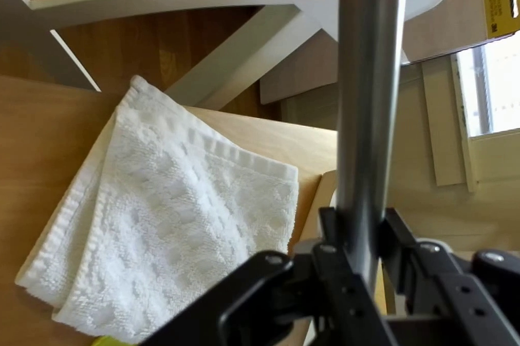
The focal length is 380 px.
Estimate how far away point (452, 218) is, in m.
1.09
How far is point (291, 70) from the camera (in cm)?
131.5
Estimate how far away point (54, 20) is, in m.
0.27
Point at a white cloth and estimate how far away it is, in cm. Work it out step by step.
Position in the image: (179, 203)
Opposite edges: (109, 335), (224, 138)
Apparent size = sqrt((224 - 109)^2 + (335 - 138)^2) = 228 px
True size ≈ 14.4 cm
Depth = focal length * true size / apparent size = 380 * 14.4 / 228 = 24.0 cm
